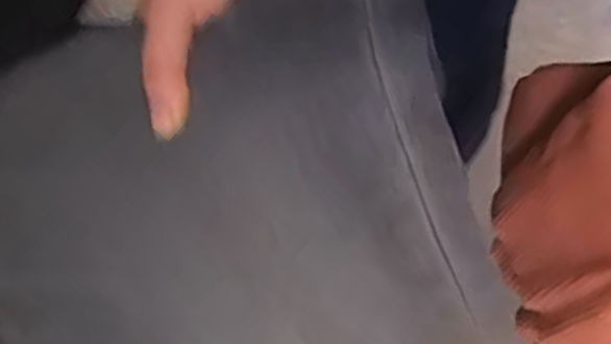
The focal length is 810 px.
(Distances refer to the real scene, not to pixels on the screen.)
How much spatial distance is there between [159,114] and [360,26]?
9.8cm

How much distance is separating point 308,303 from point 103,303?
0.327 ft

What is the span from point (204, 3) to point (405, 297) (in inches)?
6.75

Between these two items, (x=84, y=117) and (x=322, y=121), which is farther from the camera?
(x=84, y=117)

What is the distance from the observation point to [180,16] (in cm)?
35.9

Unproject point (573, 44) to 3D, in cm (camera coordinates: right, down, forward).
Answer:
(41.8, -19.9, 126.5)

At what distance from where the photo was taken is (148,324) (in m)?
0.40

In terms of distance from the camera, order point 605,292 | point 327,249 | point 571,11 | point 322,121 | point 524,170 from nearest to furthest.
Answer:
point 322,121, point 327,249, point 605,292, point 524,170, point 571,11

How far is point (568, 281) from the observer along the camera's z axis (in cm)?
48.2

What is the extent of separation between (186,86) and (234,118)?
29mm

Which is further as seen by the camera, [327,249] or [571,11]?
[571,11]

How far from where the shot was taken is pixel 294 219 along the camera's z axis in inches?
14.48

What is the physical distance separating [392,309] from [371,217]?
64 mm

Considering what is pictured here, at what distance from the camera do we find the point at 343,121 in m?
0.34

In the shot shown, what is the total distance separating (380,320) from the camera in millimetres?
410

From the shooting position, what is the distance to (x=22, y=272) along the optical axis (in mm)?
395

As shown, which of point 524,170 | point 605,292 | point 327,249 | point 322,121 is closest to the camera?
point 322,121

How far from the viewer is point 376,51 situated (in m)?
0.34

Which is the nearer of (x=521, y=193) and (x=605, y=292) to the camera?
(x=605, y=292)

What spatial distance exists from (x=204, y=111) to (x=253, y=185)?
3.9cm

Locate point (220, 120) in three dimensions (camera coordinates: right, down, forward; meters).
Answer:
(-0.037, -0.022, 0.354)

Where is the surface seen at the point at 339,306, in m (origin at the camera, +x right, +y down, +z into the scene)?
(0.017, 0.068, 0.407)

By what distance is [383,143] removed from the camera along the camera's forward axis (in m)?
0.34
